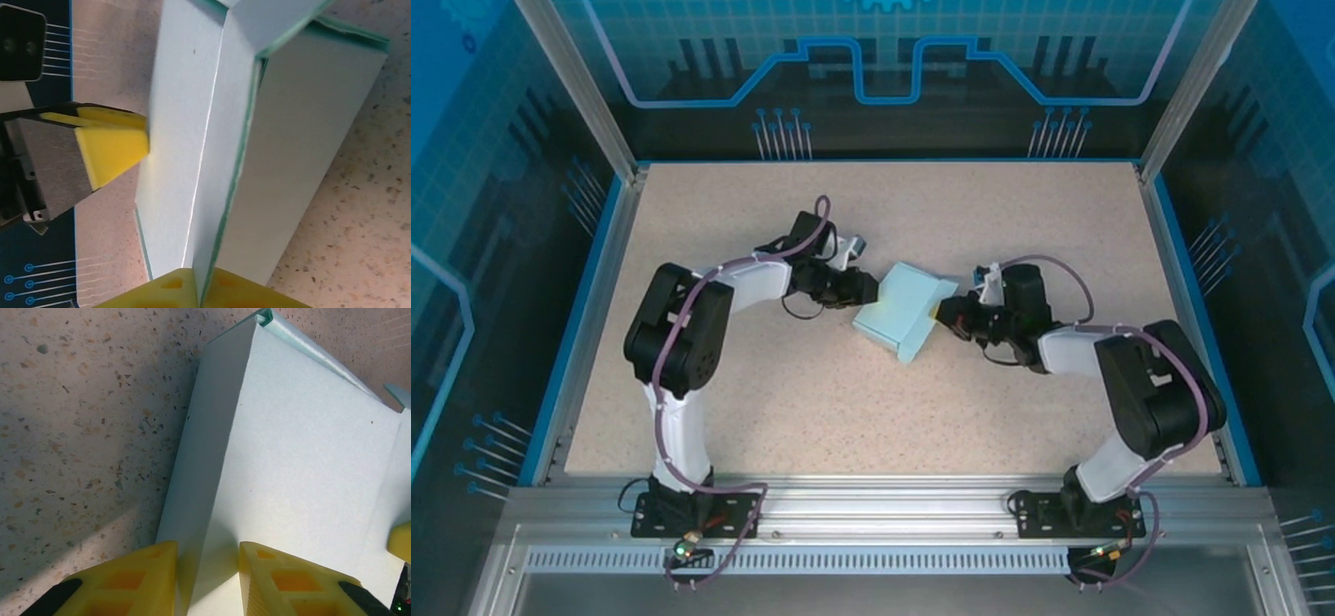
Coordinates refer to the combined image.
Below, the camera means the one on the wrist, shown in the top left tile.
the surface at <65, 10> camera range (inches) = 29
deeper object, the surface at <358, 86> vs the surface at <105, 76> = surface at <105, 76>
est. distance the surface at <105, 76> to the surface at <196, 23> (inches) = 14
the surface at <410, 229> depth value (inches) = 4
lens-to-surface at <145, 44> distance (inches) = 12
